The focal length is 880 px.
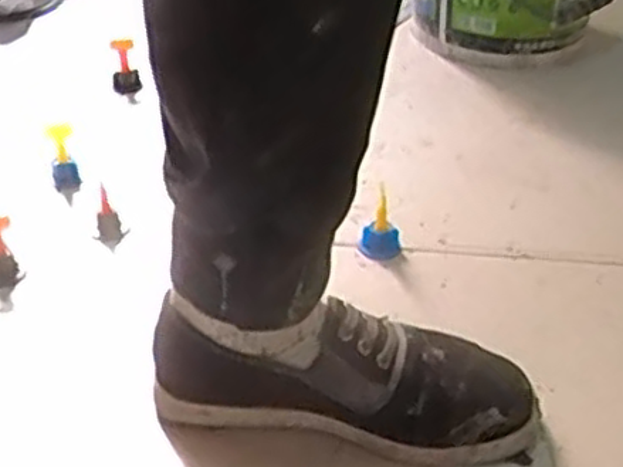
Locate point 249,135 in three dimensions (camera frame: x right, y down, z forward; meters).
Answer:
(-0.027, -0.043, 0.389)

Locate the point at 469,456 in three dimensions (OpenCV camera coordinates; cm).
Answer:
(9.6, 13.6, 53.0)

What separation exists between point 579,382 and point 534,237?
160 mm

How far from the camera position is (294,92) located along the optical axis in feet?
1.21

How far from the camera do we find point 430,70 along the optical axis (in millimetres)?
966

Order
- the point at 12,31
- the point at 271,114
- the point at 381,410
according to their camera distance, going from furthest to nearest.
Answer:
the point at 12,31 → the point at 381,410 → the point at 271,114

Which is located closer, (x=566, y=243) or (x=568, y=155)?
(x=566, y=243)

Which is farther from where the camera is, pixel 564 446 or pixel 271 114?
pixel 564 446

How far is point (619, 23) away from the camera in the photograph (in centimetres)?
112.1

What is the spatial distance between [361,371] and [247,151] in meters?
0.18

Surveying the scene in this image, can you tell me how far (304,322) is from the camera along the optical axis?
1.681ft

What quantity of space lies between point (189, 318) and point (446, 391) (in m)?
0.16

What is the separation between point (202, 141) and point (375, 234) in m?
0.32

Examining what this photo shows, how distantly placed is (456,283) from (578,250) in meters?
0.11

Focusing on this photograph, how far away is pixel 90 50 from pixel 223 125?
804 millimetres

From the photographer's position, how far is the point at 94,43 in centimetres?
113.3

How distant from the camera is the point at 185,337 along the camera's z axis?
0.54 metres

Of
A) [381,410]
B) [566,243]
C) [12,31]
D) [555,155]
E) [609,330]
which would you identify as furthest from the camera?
[12,31]

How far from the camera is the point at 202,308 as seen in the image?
19.89 inches

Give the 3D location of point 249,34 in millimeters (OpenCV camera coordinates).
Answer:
(-24, -78, 346)

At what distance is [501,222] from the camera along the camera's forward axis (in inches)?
28.93

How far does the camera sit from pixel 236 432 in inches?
21.95
